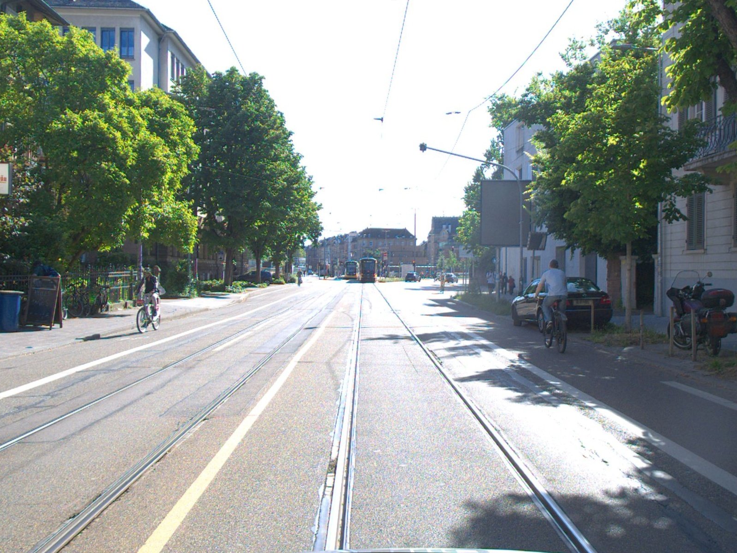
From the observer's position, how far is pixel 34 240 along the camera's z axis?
22.5m

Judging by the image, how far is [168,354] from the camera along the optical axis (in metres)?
13.9

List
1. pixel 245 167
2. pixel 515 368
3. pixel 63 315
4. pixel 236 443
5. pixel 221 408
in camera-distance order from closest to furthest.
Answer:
pixel 236 443 → pixel 221 408 → pixel 515 368 → pixel 63 315 → pixel 245 167

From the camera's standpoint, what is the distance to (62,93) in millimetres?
26381

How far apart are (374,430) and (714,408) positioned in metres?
4.06

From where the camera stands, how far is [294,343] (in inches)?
623

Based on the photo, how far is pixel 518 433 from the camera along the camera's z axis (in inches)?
282

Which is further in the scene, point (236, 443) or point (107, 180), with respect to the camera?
point (107, 180)

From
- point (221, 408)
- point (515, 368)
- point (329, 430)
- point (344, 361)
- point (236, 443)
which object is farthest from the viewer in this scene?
point (344, 361)

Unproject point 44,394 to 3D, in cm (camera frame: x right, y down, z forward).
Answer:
(-415, 144, 968)

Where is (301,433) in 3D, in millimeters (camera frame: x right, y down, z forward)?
(-634, 1419, 7100)

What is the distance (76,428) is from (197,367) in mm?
4659

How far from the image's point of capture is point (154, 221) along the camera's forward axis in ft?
95.4

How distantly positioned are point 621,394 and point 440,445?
153 inches

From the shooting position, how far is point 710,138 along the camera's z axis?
21.8m

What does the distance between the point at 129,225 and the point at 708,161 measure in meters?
18.1

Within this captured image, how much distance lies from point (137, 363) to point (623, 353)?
9023 millimetres

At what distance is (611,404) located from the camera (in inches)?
337

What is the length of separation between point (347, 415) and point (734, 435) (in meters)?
3.85

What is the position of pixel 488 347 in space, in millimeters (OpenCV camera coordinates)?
(2415, 1363, 14920)

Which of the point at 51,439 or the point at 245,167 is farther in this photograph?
the point at 245,167

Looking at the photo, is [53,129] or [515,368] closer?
[515,368]

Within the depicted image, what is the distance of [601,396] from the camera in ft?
30.1
